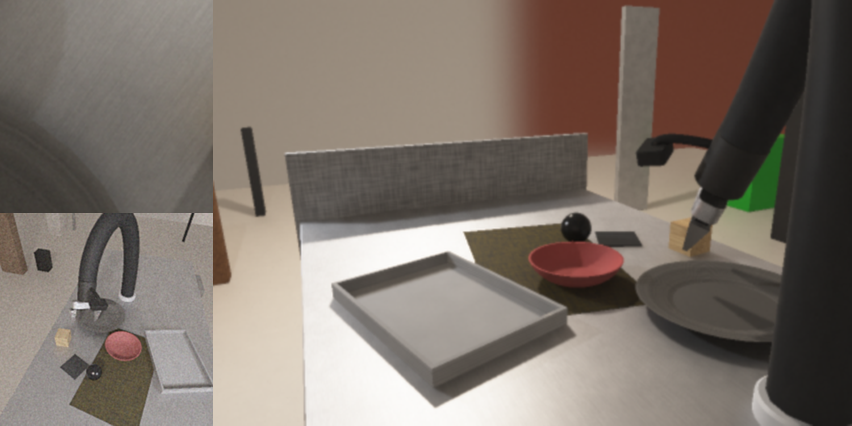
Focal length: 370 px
Along the viewing direction, how far away is pixel (x=171, y=22)? -> roughly 18.1 cm
Depth of pixel (x=115, y=26) from the viewer? -> roughly 17.7 cm
What distance is there between pixel (x=200, y=194) and pixel (x=198, y=184)? -> roughly 0.6 cm
Please verify whether the lens is less than 10 cm from pixel (x=35, y=47). -> no
please estimate depth for pixel (x=198, y=184) -> roughly 19.5 cm
How far off is pixel (x=66, y=125) from whoever took this picture? -> roughly 17.8 cm
How far into the scene is pixel (x=200, y=194), counting from the camera? -> roughly 19.6 cm
